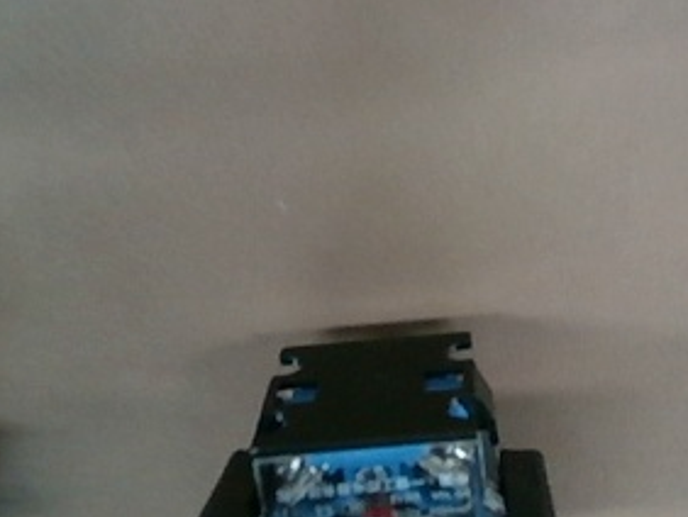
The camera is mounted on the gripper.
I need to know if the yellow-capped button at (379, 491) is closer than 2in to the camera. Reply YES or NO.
NO
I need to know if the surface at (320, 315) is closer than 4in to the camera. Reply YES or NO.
NO
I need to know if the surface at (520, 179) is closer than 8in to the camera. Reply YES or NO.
YES
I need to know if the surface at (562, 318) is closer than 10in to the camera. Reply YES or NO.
YES
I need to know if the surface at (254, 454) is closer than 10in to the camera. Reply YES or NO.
YES
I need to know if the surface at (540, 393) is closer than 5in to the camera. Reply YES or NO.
NO
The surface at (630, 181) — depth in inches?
6.0
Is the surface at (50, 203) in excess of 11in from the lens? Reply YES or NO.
NO
